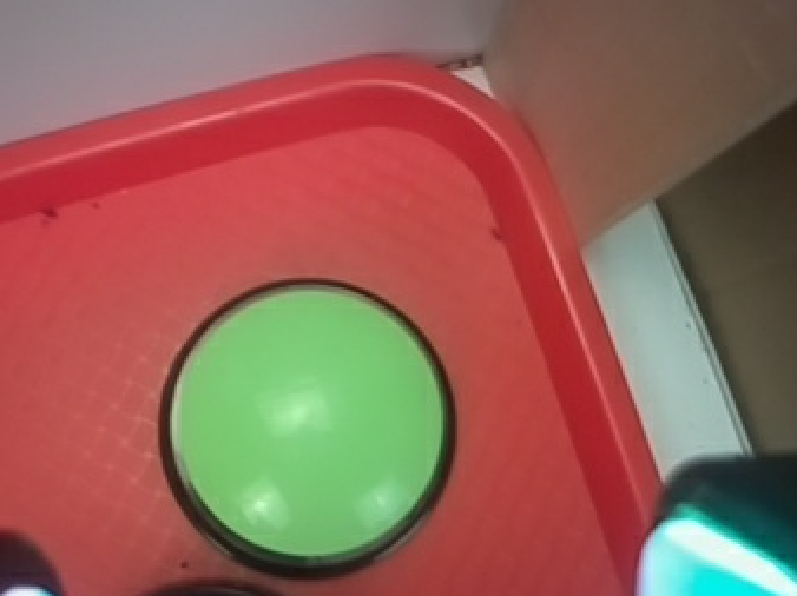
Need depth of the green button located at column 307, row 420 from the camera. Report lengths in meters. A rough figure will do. roughly 0.21 m
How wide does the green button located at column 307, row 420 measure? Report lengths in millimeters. roughly 76 mm
